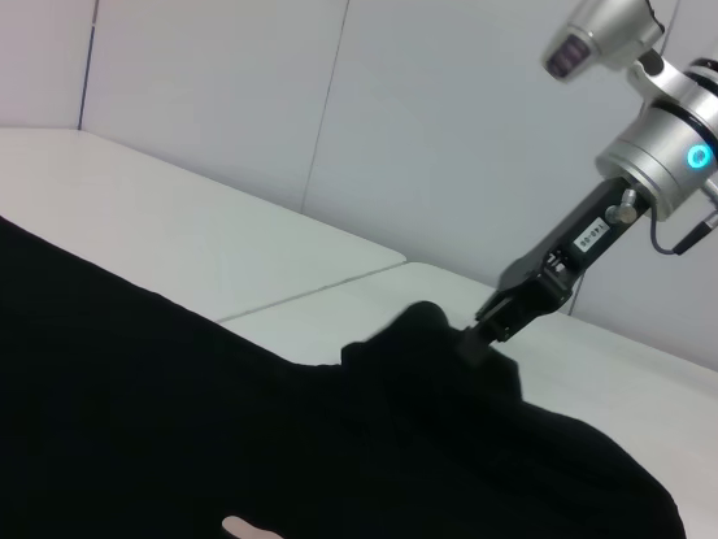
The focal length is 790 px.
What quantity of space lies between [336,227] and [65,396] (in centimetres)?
57.9

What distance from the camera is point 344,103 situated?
1.00m

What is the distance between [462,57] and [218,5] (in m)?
0.34

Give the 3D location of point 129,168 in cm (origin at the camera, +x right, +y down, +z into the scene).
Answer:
(-29.7, -13.1, 102.7)

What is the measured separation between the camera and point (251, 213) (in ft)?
3.19

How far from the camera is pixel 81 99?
1145 mm

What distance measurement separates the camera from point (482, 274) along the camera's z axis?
959mm

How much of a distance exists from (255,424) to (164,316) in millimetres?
162

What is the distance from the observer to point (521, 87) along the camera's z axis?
0.91m

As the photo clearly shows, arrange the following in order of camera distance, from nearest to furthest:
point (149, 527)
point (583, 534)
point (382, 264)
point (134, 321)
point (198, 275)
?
point (149, 527)
point (583, 534)
point (134, 321)
point (198, 275)
point (382, 264)

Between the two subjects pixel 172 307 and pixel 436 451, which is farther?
pixel 172 307

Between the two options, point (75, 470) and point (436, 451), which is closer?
point (75, 470)

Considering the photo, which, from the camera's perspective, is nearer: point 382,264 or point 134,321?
point 134,321

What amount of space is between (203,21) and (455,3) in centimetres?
34.7

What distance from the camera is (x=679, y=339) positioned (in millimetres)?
881

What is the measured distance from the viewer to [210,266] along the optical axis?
75.4 cm

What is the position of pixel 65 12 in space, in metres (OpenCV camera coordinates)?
(-0.397, -0.348, 1.078)

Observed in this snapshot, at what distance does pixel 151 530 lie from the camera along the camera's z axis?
375mm

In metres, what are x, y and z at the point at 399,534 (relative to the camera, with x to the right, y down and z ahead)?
(0.021, 0.140, 0.418)

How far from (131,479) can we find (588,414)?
38.8 centimetres

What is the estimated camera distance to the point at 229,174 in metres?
1.08

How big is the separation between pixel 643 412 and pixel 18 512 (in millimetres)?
510

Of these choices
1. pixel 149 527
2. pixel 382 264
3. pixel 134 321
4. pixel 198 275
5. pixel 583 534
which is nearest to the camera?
pixel 149 527
